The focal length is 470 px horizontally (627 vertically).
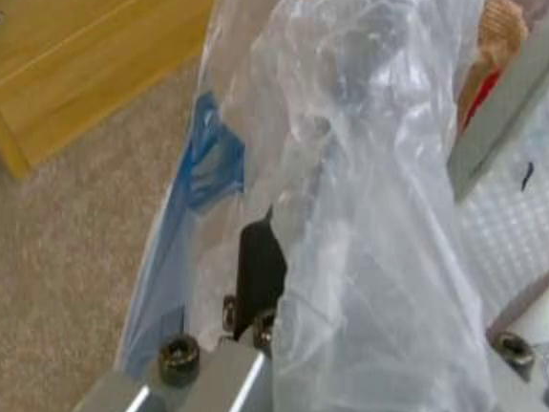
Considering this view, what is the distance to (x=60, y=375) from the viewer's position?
390 millimetres

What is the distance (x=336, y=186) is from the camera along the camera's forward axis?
9.0 cm

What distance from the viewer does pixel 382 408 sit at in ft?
0.265

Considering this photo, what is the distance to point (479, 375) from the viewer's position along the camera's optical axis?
0.079 meters

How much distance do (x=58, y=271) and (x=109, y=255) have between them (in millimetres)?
47

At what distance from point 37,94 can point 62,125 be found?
39 millimetres

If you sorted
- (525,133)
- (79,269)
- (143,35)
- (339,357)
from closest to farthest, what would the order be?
(339,357) < (525,133) < (79,269) < (143,35)

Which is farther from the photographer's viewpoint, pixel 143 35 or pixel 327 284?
pixel 143 35

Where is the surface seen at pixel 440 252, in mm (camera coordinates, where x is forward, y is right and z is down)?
(86, 30, 6)

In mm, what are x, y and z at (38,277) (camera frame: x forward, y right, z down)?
(429, -218, 50)

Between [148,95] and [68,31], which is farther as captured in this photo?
[148,95]

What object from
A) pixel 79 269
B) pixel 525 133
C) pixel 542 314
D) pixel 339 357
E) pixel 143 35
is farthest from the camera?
pixel 143 35

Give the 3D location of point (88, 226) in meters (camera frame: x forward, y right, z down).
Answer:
(0.452, -0.181, 0.015)

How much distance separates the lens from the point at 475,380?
0.079 metres

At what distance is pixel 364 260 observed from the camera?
0.085 m

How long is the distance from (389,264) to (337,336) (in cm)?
1.3

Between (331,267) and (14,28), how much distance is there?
1.532 feet

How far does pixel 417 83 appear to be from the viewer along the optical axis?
0.097m

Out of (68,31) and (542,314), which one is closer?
(542,314)

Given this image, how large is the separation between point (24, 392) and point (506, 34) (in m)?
0.398

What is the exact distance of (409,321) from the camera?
0.267ft

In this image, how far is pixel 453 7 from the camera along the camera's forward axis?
10.4 cm
